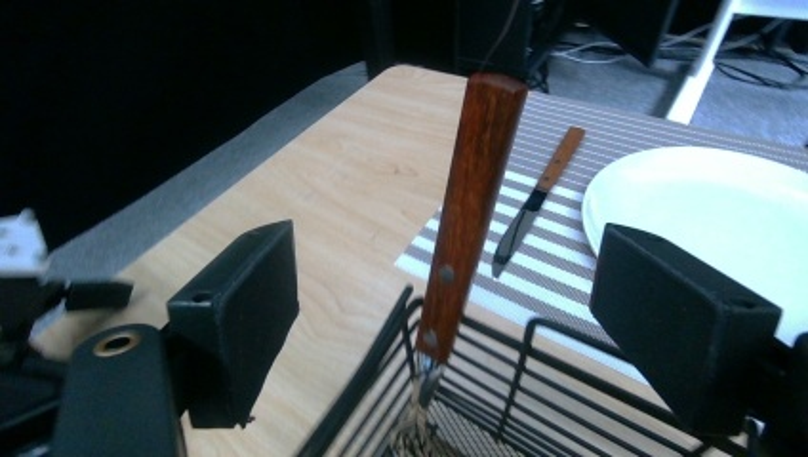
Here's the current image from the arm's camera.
Query: i need the depth for the reddish wooden handle at 494,90
Tell me briefly.
Result: The range from the camera to the reddish wooden handle at 494,90 is 11.0 cm.
Query: width check, the reddish wooden handle at 494,90 vs 3 cm: is it wider
Return a boolean.
Result: False
Query: I'd like the distance from the camera to the striped placemat at 542,286. Tell me briefly.
Result: The striped placemat at 542,286 has a depth from the camera of 30.4 cm.
